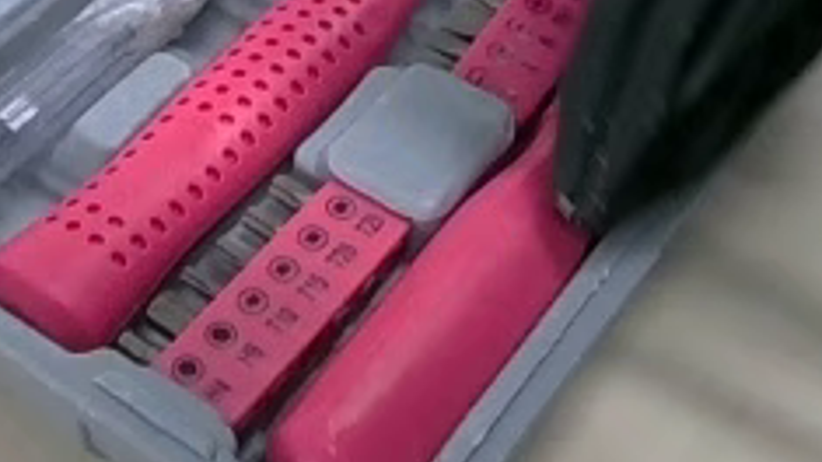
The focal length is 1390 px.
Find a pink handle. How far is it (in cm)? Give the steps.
Pixel: (417, 320)
Opposite edges: (396, 279), (501, 366)
Size in the image = sqrt((501 - 396)^2 + (366 - 279)^2) = 136 px
True size ≈ 2.1 cm
Distance = focal length * true size / size in the image = 1390 * 2.1 / 136 = 21.5 cm
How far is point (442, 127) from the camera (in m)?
0.23
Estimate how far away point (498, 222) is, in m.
0.21
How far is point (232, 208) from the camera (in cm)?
22.4
